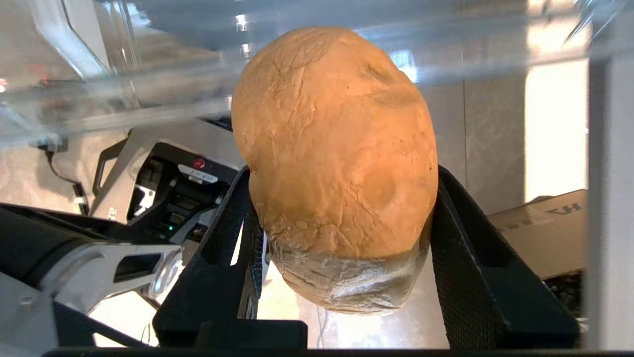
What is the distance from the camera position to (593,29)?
23.1 centimetres

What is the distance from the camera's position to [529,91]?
1.01 meters

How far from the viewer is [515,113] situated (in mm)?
1032

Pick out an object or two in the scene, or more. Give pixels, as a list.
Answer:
- bun (335, 168)

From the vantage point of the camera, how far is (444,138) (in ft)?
3.49

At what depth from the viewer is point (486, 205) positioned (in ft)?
3.72
